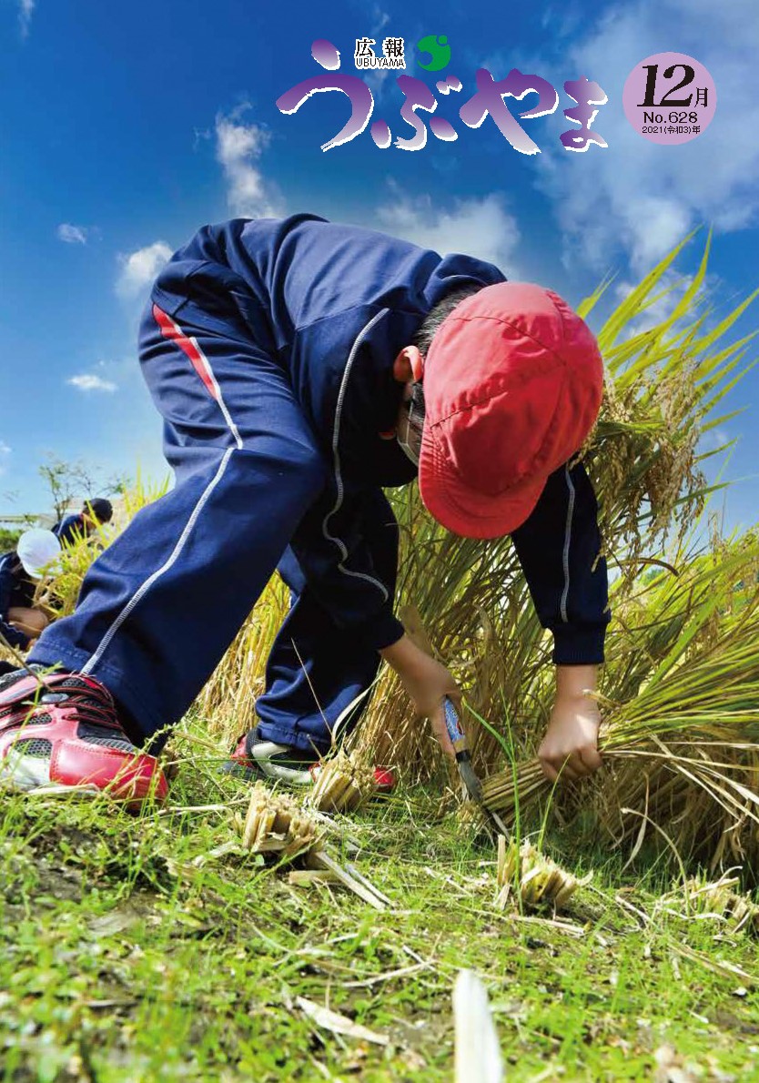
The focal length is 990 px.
The red cap at (503, 405): how long? (in centimetres) Number only.
=> 22.9
Find the true width of the red cap at (503, 405). (in centimetres) Number only.
=> 15.4
Measure the red cap at (503, 405) to the face mask at (412, 425), straight line. (in centimetres) Number only.
=> 14.5
What is the distance between the camera and the face mask at (412, 425)? (in centimetres) Number only.
=> 97.8
Estimate the camera's range to the red cap at (503, 405). (in centimetres) Number only.
=> 85.2
